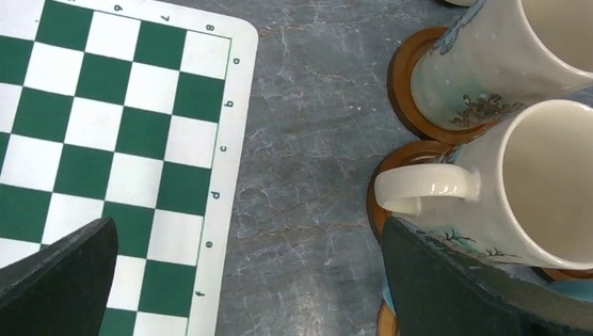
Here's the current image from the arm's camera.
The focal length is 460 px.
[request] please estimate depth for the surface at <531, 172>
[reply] Roughly 313 millimeters.
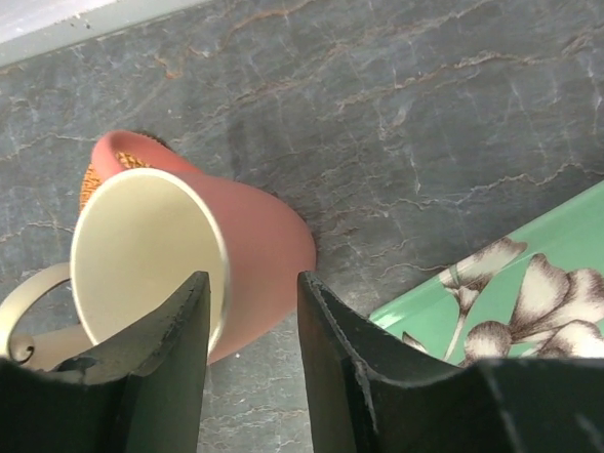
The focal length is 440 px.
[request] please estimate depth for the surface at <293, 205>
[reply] Roughly 249 millimeters.
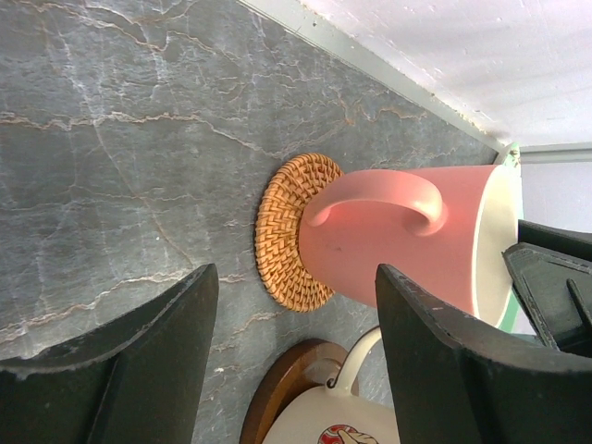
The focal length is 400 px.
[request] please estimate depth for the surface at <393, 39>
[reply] Roughly 314 millimeters.
